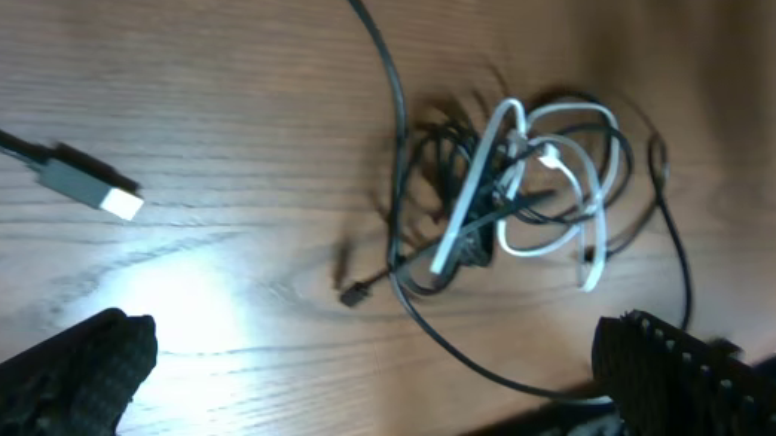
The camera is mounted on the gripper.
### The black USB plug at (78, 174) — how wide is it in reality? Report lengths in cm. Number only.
1.9

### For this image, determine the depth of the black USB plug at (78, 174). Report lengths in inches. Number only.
8.0

